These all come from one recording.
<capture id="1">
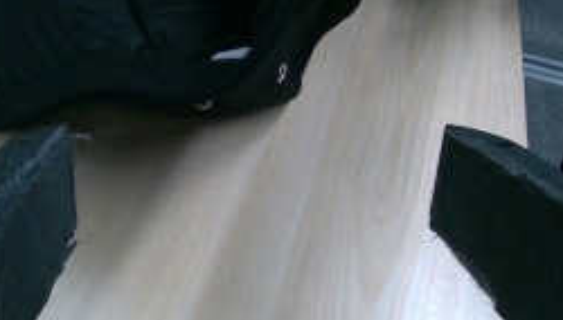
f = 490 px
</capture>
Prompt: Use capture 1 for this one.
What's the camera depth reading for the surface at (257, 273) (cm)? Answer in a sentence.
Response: The camera depth at the surface at (257, 273) is 22.1 centimetres.

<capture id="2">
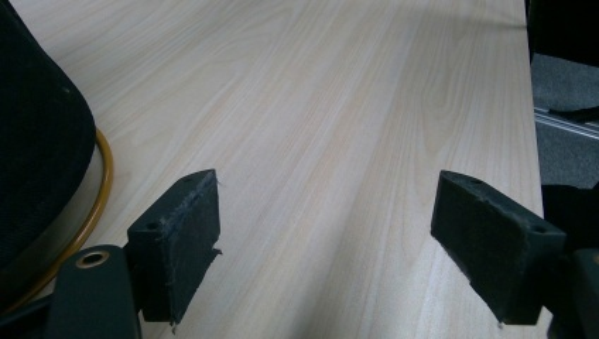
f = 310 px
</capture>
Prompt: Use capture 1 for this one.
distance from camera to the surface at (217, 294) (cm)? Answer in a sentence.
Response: Relative to the camera, the surface at (217, 294) sits at a depth of 21.3 centimetres.

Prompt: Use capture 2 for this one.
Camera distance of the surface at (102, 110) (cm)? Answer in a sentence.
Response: Seen from the camera, the surface at (102, 110) lies at a depth of 21.5 centimetres.

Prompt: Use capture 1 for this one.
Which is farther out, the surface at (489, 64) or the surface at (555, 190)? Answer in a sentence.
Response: Of the surface at (489, 64) and the surface at (555, 190), the one farther from the camera is the surface at (489, 64).

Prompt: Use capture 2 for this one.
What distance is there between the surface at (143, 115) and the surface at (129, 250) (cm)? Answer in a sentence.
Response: The direct distance between the surface at (143, 115) and the surface at (129, 250) works out to 17.5 centimetres.

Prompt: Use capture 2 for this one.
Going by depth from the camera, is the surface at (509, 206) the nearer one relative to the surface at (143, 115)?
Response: yes

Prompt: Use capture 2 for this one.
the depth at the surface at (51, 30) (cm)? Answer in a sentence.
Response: From the lens, the surface at (51, 30) is about 27.1 centimetres away.

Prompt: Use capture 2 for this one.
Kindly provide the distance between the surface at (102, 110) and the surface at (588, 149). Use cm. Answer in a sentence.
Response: As the crow flies, the surface at (102, 110) to the surface at (588, 149) is 153.6 centimetres.

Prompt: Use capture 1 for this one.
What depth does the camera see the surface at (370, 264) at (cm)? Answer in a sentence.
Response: Seen from the camera, the surface at (370, 264) lies at a depth of 23.3 centimetres.

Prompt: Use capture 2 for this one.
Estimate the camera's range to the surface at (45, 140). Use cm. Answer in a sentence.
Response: The distance between the lens and the surface at (45, 140) is 12.4 centimetres.

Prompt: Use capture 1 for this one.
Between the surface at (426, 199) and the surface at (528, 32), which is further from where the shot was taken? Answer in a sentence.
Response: Of the surface at (528, 32) and the surface at (426, 199), the camera is farther from the surface at (528, 32).

